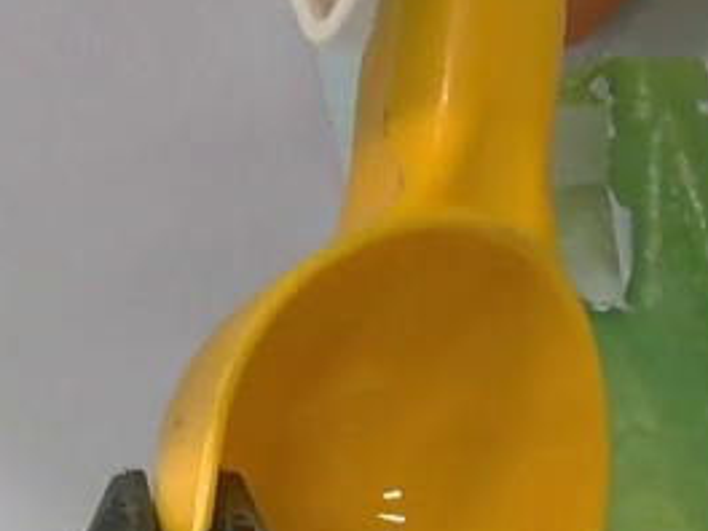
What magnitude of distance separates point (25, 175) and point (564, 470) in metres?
0.598

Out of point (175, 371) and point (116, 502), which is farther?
point (175, 371)

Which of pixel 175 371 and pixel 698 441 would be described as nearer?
pixel 698 441

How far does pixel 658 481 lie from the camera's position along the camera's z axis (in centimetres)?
26.0

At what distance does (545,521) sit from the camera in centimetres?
16.3

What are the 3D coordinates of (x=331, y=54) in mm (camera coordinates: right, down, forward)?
(-20, -167, 841)

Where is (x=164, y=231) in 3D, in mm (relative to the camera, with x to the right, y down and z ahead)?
(-135, -24, 732)

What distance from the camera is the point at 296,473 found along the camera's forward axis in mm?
159

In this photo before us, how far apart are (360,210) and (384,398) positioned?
3.0 cm

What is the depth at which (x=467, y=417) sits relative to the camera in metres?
0.165

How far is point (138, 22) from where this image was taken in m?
0.782

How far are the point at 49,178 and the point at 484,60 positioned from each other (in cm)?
59.7

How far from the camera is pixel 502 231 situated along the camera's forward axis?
0.497 ft

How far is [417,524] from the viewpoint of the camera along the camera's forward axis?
16.5cm

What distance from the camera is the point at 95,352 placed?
67.7 cm

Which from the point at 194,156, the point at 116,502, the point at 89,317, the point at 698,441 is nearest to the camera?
the point at 116,502

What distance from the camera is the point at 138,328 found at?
0.698 metres

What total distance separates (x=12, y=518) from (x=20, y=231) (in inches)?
7.47

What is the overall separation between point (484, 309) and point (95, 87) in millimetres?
636

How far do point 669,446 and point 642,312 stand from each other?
3.4 cm

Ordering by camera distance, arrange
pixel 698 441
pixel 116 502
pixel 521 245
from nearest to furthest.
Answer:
pixel 116 502
pixel 521 245
pixel 698 441

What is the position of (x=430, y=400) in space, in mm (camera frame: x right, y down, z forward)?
(11, 21, 165)
